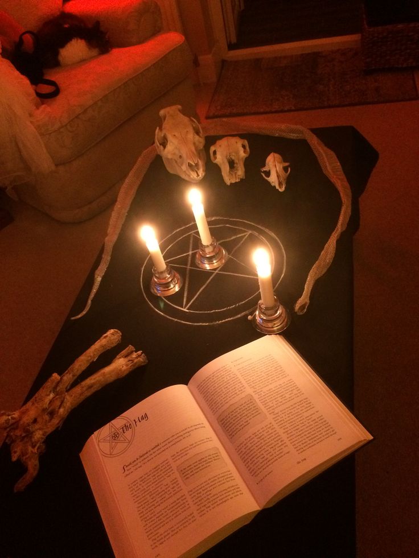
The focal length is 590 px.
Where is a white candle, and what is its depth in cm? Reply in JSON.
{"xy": [264, 276], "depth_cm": 97.1}
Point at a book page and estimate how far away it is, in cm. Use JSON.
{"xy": [274, 417], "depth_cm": 90.6}
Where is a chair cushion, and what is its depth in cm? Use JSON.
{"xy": [109, 92], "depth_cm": 169.3}
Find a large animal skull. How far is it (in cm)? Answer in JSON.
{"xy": [181, 144], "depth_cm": 124.6}
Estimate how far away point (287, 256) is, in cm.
115.3
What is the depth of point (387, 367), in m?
1.283
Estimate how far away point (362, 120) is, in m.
1.970
